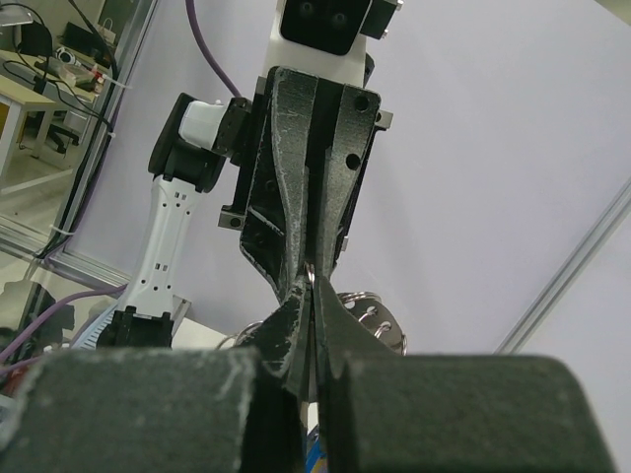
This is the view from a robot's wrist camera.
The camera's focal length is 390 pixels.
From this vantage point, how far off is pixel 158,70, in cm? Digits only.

69.8

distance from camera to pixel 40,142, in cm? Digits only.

297.5

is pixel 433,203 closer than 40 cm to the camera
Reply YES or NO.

NO.

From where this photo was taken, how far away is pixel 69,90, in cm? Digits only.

68.1

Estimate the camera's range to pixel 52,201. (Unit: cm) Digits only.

249.9

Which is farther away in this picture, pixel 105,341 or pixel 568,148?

pixel 568,148

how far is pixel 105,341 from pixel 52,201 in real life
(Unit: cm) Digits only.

250.7

